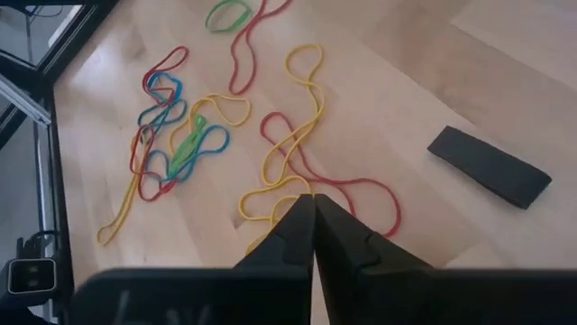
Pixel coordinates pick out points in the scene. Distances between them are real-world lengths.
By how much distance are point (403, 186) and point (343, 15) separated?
0.549 feet

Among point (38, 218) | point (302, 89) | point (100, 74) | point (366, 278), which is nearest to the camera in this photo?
point (366, 278)

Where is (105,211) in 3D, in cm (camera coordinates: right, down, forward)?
(-22.7, 6.3, 36.4)

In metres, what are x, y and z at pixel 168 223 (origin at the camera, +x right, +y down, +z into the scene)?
(-0.122, 0.064, 0.300)

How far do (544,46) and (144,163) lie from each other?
0.38 metres

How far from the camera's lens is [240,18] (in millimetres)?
343

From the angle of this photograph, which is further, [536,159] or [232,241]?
[232,241]

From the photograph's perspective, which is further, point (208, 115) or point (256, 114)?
point (208, 115)

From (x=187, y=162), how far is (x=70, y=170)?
10.43 inches

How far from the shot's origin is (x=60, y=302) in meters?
0.34

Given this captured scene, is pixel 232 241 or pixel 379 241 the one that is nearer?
pixel 379 241

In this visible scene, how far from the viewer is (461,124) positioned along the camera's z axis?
7.50 inches

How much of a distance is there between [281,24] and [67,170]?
39.8cm

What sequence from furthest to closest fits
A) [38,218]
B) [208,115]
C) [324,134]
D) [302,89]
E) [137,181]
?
[38,218]
[137,181]
[208,115]
[302,89]
[324,134]

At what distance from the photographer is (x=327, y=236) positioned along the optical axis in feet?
0.28

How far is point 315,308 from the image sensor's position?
7.93 inches

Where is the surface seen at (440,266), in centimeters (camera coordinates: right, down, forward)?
(9.1, 6.3, 17.3)

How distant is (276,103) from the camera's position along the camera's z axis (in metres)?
0.28

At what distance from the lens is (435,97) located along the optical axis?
20.4 cm

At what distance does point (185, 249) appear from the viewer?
0.28 m

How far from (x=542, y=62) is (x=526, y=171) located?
0.08 metres

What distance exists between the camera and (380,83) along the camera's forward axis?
0.23 m

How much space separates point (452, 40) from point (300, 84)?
4.84 inches
